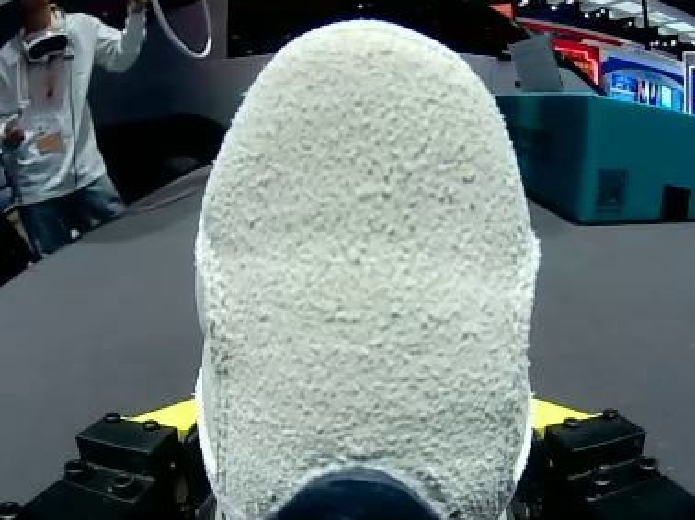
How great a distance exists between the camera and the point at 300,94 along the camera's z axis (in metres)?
0.062

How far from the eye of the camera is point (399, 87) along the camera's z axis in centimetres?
6.0

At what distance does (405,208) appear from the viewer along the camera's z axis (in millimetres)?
61

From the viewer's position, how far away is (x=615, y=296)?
0.221 metres

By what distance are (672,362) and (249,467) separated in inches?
8.28

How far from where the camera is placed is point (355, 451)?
0.057 m

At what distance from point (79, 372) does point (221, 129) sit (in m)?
2.626

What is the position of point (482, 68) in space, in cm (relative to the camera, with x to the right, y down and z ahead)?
(92.9, -133.0, 236.4)

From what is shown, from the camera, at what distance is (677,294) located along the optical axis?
0.687ft

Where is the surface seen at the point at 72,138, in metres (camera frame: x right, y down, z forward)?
(-0.959, -0.417, 1.063)

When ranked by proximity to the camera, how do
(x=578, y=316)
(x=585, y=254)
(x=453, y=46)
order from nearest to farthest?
(x=578, y=316) → (x=585, y=254) → (x=453, y=46)

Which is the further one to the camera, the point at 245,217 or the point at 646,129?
the point at 646,129

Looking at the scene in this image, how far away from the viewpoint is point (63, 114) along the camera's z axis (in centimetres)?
99.2

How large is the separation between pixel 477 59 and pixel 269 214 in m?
2.816

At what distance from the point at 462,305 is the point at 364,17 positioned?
2.773 meters

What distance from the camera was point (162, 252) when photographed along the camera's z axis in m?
0.356

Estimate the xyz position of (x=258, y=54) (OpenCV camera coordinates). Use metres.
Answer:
(-0.621, -1.406, 2.362)

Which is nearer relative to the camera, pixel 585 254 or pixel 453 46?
pixel 585 254

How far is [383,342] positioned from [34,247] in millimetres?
1509

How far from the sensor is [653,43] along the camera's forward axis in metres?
3.961

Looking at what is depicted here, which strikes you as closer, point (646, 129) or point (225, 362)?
point (225, 362)

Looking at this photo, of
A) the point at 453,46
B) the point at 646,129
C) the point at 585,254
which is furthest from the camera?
the point at 453,46

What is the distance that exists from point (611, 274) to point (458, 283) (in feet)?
0.876
